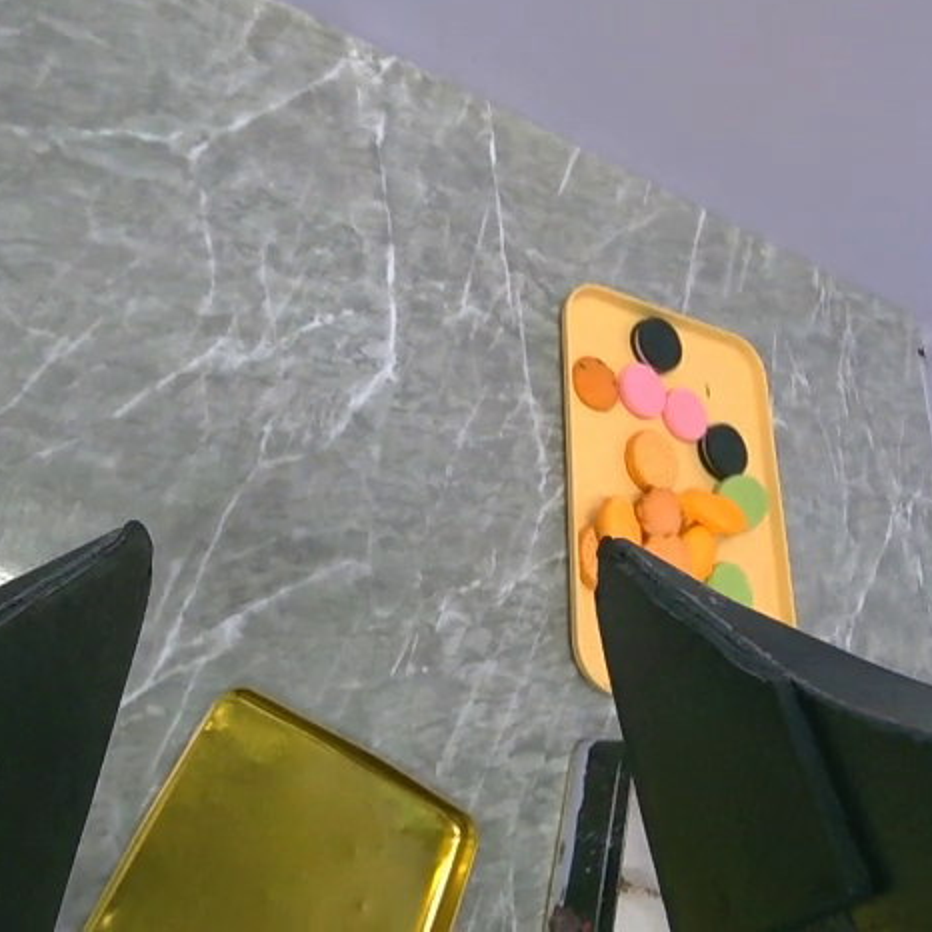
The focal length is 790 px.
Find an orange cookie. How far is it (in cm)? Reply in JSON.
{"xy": [651, 453], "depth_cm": 58.8}
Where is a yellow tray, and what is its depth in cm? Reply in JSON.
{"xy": [277, 831], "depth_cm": 40.3}
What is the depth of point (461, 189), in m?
0.589
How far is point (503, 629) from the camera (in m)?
0.502
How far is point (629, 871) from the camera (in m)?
0.463
